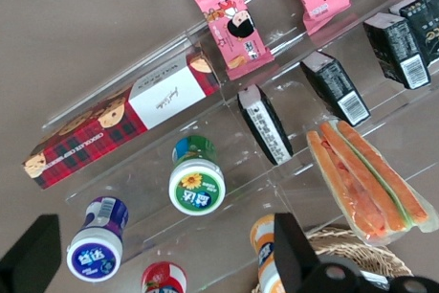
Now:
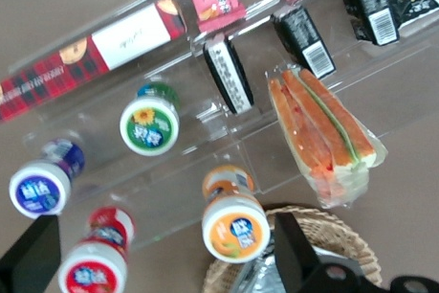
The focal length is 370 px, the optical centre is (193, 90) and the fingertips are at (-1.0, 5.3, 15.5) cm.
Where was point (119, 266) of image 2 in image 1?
out of view
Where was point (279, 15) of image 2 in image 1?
[312, 68]
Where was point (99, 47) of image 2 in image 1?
[137, 110]
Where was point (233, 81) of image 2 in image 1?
[272, 136]
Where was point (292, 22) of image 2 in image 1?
[326, 76]
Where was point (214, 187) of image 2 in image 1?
[264, 240]
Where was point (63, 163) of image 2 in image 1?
[111, 223]
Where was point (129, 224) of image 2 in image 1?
[182, 277]
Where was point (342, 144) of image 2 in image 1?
[394, 208]
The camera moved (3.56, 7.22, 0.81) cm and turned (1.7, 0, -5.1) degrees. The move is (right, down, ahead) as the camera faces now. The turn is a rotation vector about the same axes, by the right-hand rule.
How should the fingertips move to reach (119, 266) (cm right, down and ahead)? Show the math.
Same point in image 1: out of view, so can't triangulate
Estimated depth ≈ 31.5 cm
Right of the camera ≈ -6.4 cm
Down from the camera ≈ 15.1 cm
From the fingertips = (right, down, depth) − fingertips = (-6.4, 15.1, 31.5) − (-1.0, 5.3, 15.5) = (-5.4, 9.8, 16.0) cm
Between the fingers? no
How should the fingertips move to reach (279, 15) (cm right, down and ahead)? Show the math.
Same point in image 1: (312, 68)
Lens distortion: small
With the camera's turn undone = (312, 68) rotated by (-1.7, 0, 5.1) degrees = (313, 90)
Shift in y = 90 − 15 = 75 px
Pixels from centre = 90 − 90 = 0 px
Depth = (focal length × move down − pixels from centre × move ahead) / shift = (370 × 7.22 − 0 × 0.81) / 75 = (2671.4 − 0) / 75 = 2671.4 / 75 = 35.6 cm
Right of the camera = (x − centre x) × depth / focal length = (279 − 193) × 35.6 / 370 = 8.3 cm
Down from the camera = (y − centre y) × depth / focal length = (15 − 90) × 35.6 / 370 = -7.2 cm
From the fingertips = (right, down, depth) − fingertips = (8.3, -7.2, 35.6) − (-1.0, 5.3, 15.5) = (9.3, -12.5, 20.1) cm
Between the fingers? no
